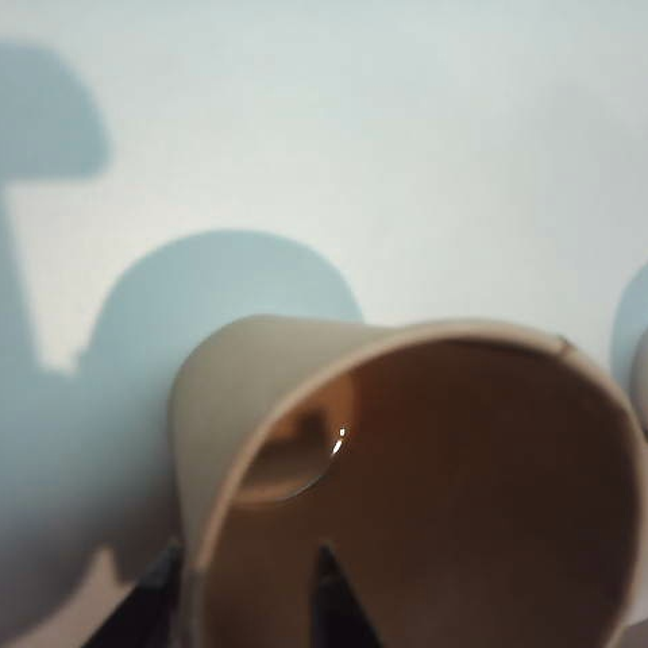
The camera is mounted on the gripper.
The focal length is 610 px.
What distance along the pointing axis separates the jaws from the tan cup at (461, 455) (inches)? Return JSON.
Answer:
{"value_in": 1.8}
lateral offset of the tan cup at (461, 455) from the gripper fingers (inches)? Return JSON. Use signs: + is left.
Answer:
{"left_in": -1.8}
